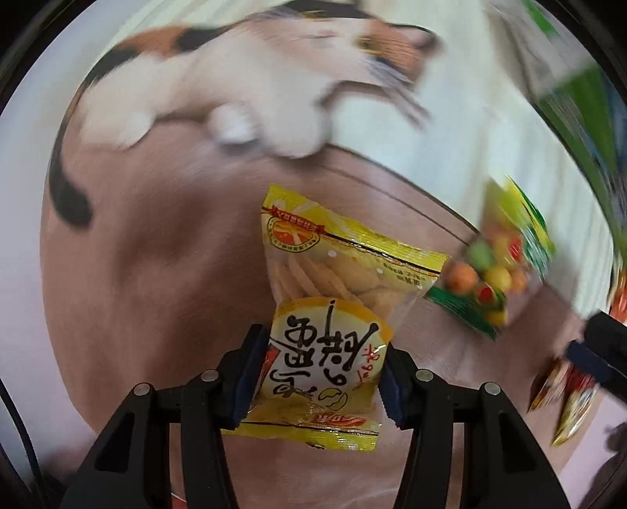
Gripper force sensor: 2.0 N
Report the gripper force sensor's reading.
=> 2.0 N
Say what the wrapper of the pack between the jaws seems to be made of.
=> It seems to be made of thin, partly clear plastic film.
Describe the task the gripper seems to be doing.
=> The gripper seems to be picking up or placing a small snack pack.
What distance is there between the yellow cracker pack at (333, 282) and the cat-print mat at (163, 251)? I need it in millimeters. Roughly is fine.
=> Approximately 88 mm.
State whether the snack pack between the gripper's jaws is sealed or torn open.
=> sealed
